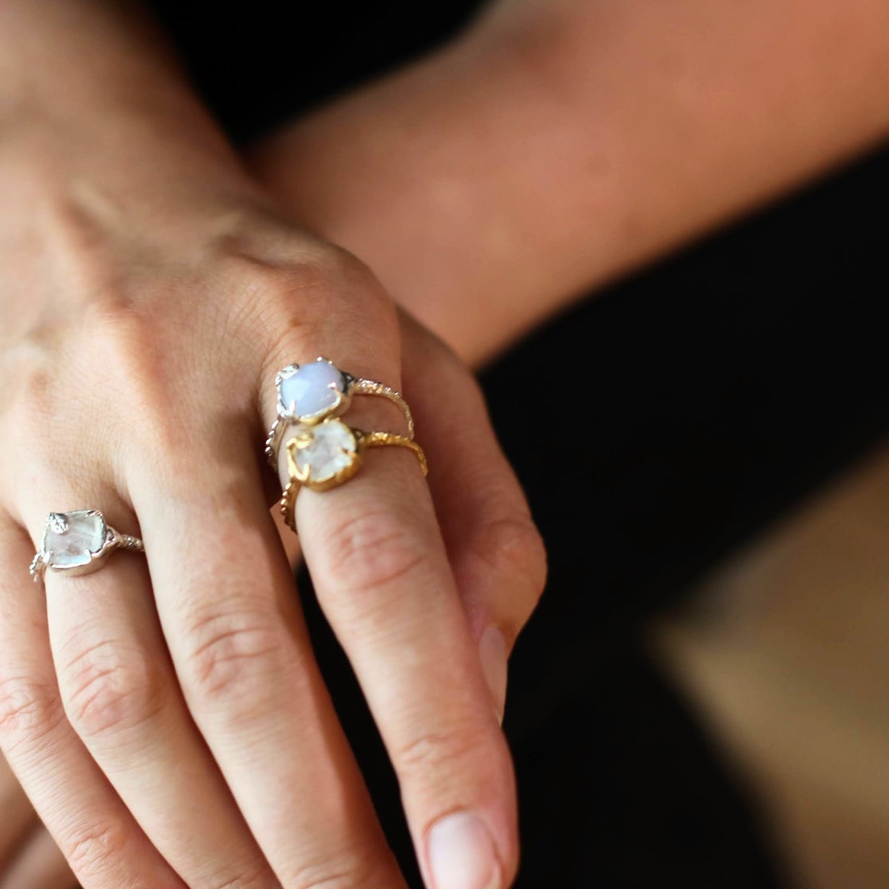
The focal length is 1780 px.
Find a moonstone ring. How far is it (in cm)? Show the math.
Pixel: (322, 397)
Edge pixels: (277, 401), (397, 391)
Size in pixels = √((397 - 277)² + (401 - 391)²) = 120 px
Actual size ≈ 1.8 cm
Distance from the camera = focal length · actual size / size in pixels = 1780 · 1.8 / 120 = 26.7 cm
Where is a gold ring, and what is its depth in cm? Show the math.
Pixel: (332, 457)
Edge pixels: (288, 474), (408, 437)
Size in pixels = √((408 - 288)² + (474 - 437)²) = 126 px
Actual size ≈ 1.8 cm
Distance from the camera = focal length · actual size / size in pixels = 1780 · 1.8 / 126 = 25.4 cm
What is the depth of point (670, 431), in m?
0.380
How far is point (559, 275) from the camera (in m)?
0.359
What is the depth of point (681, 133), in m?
0.353
